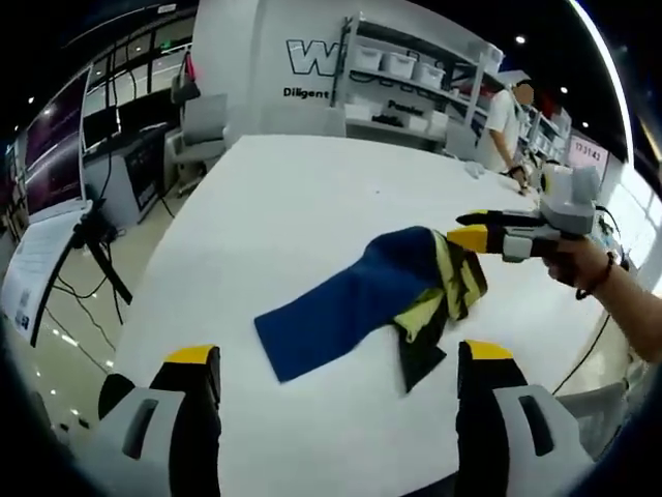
Query: Report the depth value at the surface at (x=348, y=119).
Result: 73.1 inches
Query: How much is the distance from the surface at (x=333, y=214) to the surface at (x=433, y=220)?
Result: 9.7 inches
Query: From the camera, how far is the surface at (x=455, y=129)?
Result: 75.8 inches
